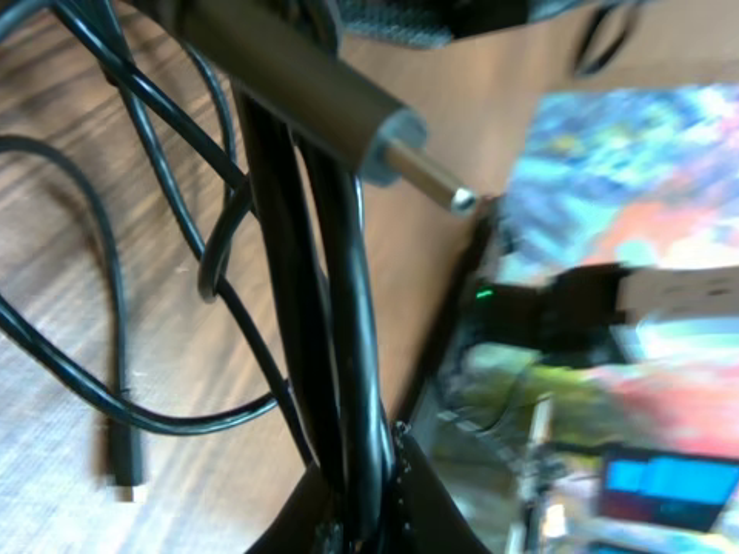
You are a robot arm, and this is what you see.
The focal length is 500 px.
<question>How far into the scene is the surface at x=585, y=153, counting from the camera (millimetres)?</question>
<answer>964</answer>
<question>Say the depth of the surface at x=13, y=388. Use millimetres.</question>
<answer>149</answer>
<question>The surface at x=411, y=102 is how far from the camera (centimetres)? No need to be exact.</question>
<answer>37</answer>
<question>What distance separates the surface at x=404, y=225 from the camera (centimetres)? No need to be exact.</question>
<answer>38</answer>
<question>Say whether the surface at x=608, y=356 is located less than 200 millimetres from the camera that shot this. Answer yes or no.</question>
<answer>No</answer>
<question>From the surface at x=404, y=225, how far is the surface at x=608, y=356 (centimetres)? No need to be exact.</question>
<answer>20</answer>
